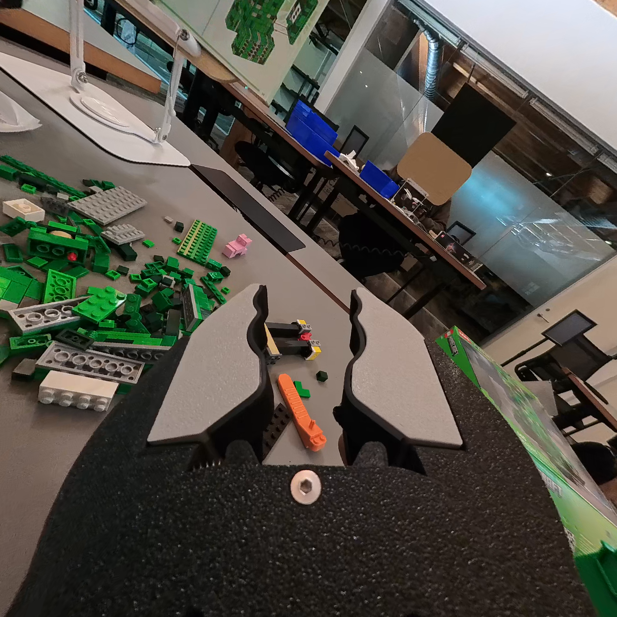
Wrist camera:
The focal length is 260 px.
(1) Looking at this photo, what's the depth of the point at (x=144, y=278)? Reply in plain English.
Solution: The z-distance from the camera to the point at (x=144, y=278) is 23.8 centimetres.
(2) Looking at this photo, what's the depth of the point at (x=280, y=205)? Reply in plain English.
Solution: The z-distance from the camera to the point at (x=280, y=205) is 299.8 centimetres.
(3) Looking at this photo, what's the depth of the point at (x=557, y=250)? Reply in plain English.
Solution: The z-distance from the camera to the point at (x=557, y=250) is 305.7 centimetres.
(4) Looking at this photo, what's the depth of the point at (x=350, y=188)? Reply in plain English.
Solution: The z-distance from the camera to the point at (x=350, y=188) is 160.3 centimetres.
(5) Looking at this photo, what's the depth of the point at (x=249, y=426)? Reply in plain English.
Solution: The z-distance from the camera to the point at (x=249, y=426) is 7.0 centimetres.
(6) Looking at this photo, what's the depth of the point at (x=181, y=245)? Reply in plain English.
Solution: The z-distance from the camera to the point at (x=181, y=245) is 29.9 centimetres.
